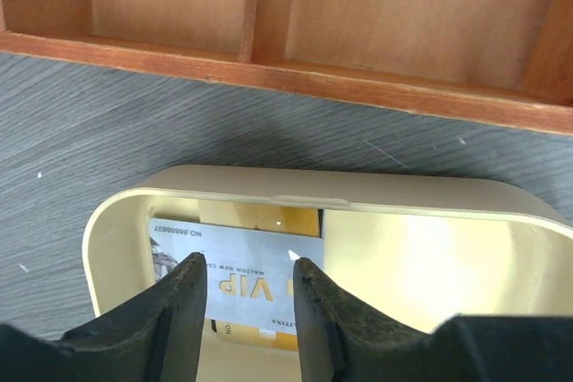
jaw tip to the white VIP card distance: 3.1 centimetres
